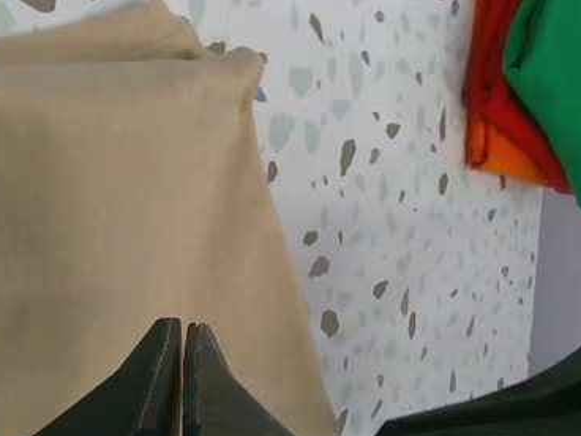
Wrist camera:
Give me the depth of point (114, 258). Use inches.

8.8

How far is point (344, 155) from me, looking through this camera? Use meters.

0.380

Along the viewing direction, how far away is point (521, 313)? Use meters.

0.671

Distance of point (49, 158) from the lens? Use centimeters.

19.7

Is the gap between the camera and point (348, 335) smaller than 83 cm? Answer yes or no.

Yes.

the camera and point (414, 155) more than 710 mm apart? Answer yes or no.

No.

